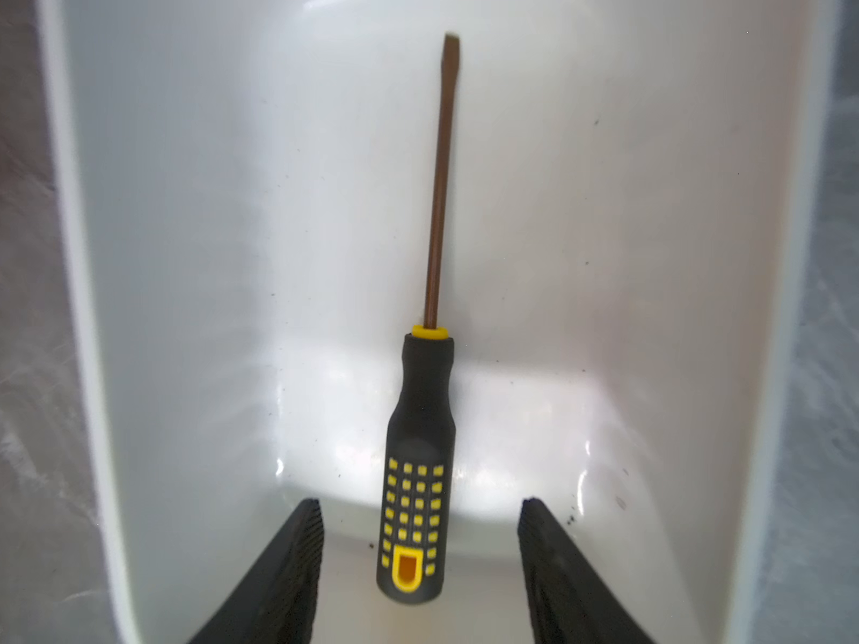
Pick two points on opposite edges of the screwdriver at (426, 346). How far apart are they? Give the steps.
Physical span ≈ 19.5 cm
Edge pixels: (407, 603), (451, 34)
Apparent span = √((451 − 407)² + (603 − 34)²) = 571 px
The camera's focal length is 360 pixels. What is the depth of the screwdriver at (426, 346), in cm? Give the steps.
Distance from the camera = focal length × physical span / apparent span = 360 × 19.5 / 571 = 12.3 cm
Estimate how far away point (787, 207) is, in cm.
6.9
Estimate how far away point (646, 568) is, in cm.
10.9
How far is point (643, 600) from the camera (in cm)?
10.8
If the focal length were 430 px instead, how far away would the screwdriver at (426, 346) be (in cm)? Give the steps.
Distance from the camera = focal length × physical span / apparent span = 430 × 19.5 / 571 = 14.7 cm
